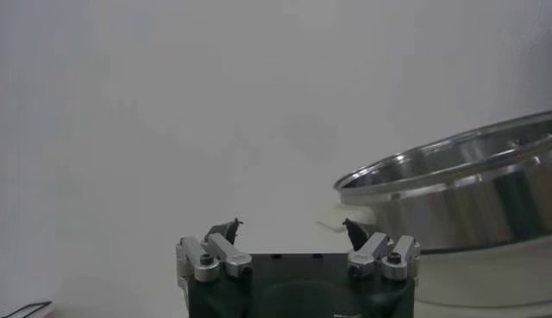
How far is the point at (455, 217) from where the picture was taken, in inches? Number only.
9.6
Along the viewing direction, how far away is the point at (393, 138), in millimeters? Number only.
718
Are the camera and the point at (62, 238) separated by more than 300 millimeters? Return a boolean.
true
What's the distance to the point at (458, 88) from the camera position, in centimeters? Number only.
76.6
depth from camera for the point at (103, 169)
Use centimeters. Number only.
59.0
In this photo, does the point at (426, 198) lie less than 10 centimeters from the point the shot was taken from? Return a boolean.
false
